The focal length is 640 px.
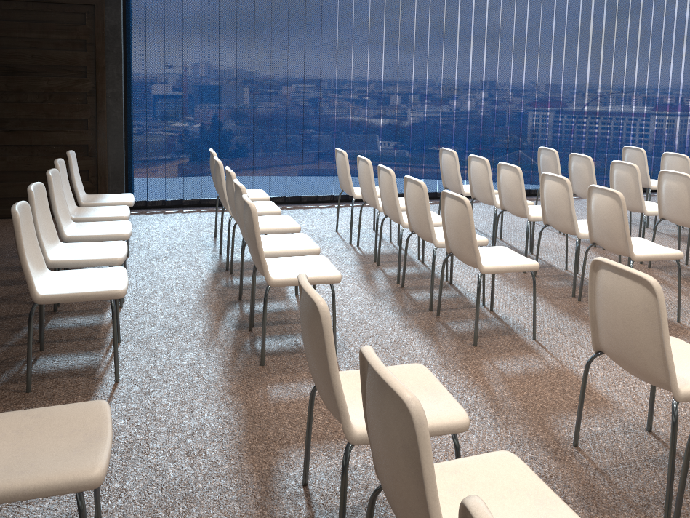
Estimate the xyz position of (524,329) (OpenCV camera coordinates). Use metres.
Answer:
(1.16, 0.44, 4.26)

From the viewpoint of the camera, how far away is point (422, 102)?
8074 millimetres

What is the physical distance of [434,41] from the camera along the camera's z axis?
7874mm

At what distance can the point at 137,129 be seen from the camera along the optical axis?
715cm

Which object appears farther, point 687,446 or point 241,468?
point 241,468

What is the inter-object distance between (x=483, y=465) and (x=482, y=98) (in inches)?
283

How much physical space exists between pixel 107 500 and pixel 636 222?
666 centimetres

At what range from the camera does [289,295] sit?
4.77 metres

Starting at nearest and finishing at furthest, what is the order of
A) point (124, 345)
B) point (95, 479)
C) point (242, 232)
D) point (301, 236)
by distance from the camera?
point (95, 479) → point (124, 345) → point (242, 232) → point (301, 236)

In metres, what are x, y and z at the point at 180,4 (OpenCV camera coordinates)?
(-1.88, -2.89, 6.92)

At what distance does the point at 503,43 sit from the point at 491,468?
729cm

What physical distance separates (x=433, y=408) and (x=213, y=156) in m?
4.05

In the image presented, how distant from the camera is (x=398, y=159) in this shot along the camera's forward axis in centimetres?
816

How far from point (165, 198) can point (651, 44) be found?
7079 millimetres

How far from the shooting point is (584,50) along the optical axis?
8.56 m

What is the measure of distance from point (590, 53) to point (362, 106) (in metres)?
3.42

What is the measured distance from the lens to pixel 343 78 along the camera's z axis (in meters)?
7.67

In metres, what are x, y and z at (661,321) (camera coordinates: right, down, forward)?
(1.14, 0.22, 2.36)

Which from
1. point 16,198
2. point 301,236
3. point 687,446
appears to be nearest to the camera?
point 687,446

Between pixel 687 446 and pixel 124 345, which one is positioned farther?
pixel 124 345

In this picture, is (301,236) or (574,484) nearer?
(574,484)

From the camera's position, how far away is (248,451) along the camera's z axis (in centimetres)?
287

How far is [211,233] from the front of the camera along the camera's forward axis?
6458 mm
